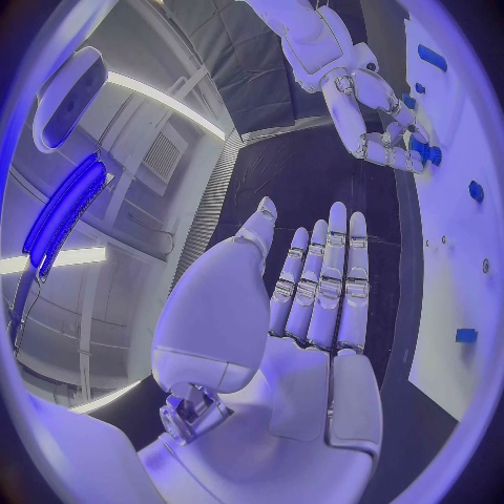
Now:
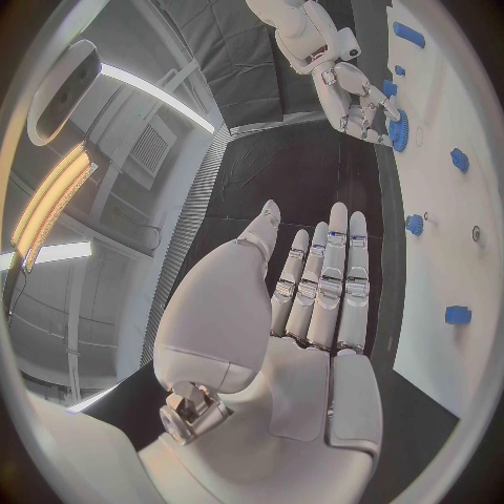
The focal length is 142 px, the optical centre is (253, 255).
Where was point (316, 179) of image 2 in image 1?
[330, 184]
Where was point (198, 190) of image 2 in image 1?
[211, 196]
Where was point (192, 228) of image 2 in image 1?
[206, 234]
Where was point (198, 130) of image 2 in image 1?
[210, 137]
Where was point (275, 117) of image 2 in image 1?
[287, 121]
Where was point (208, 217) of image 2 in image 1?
[221, 224]
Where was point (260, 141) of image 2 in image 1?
[272, 146]
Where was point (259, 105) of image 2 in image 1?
[270, 110]
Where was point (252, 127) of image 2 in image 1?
[264, 133]
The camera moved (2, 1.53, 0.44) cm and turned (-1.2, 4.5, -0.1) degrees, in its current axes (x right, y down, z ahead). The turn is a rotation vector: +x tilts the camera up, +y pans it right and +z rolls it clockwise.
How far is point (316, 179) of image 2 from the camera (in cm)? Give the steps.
Same point in image 1: (330, 184)
Lens distortion: too large to triangulate
Depth by eye ≈ 73.1 cm
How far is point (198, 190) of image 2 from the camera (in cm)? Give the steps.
Same point in image 1: (211, 196)
Lens distortion: too large to triangulate
Depth by eye ≈ 143.8 cm
